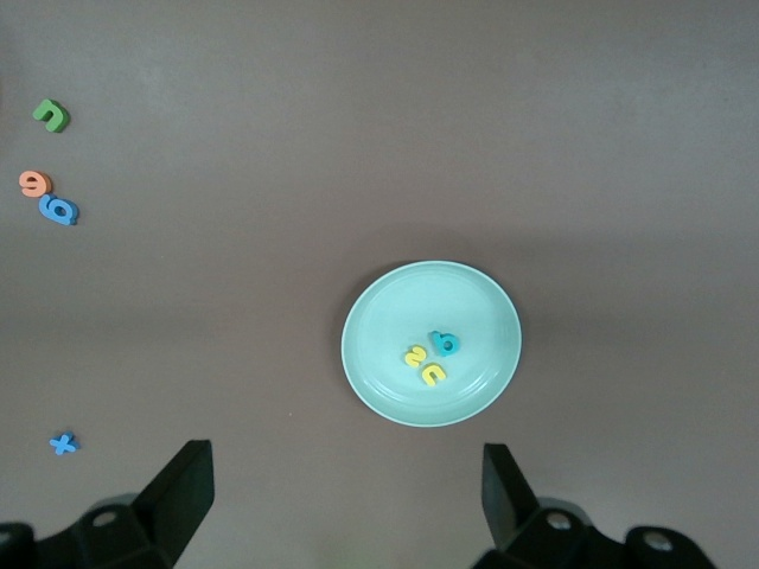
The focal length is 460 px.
(1) Looking at this photo, what's the depth of the blue plate in inches? Leave out the unit.
Solution: 20
(2) will need to grip the blue plate, how wide is it
In inches, please. Leave out the unit.
Solution: 8
